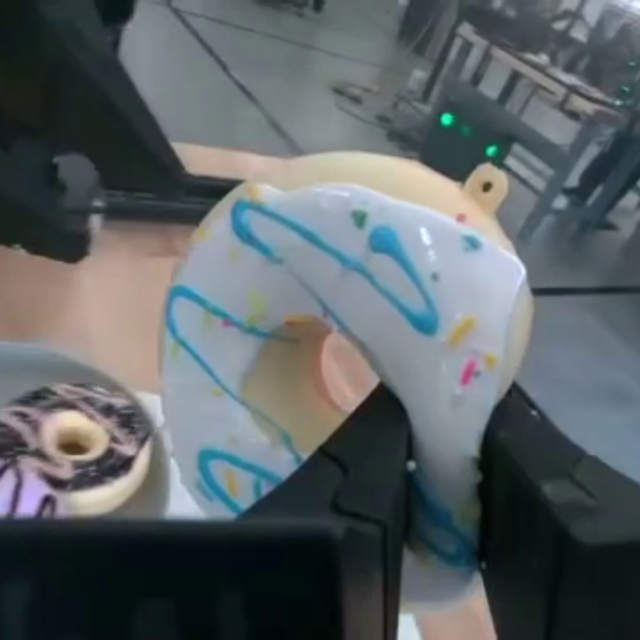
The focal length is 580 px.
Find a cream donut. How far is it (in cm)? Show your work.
Location: (79, 427)
Edge pixels: (16, 398), (140, 481)
Apparent span = √((140 - 16)² + (481 - 398)²) = 149 px
Actual span ≈ 8.1 cm
Depth = focal length · actual span / apparent span = 580 · 8.1 / 149 = 31.5 cm
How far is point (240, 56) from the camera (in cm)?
396.1
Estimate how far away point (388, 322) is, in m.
0.09
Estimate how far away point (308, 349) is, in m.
0.11
